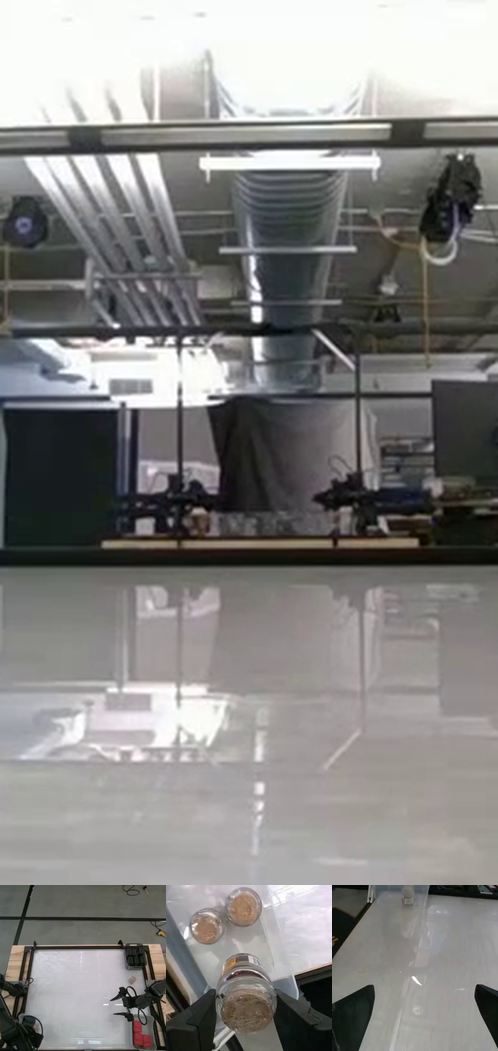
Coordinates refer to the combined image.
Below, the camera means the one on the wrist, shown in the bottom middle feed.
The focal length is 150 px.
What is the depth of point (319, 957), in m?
0.232
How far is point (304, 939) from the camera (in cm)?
22.3
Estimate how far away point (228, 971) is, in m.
0.098
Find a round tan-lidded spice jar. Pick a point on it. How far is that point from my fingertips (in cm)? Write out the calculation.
Where the fingertips would meet: at (244, 995), depth ≈ 11.0 cm
Round tan-lidded spice jar: at (246, 993), depth ≈ 7.9 cm
Forward = object depth − fingertip depth = 7.9 − 11.0 = -3.1 cm
Right of the fingertips ≈ -0.2 cm
Down from the fingertips ≈ -0.6 cm
Straight-line distance = √(forward² + right² + down²) = √((-3.1)² + (-0.2)² + (-0.6)²) = 3.2 cm
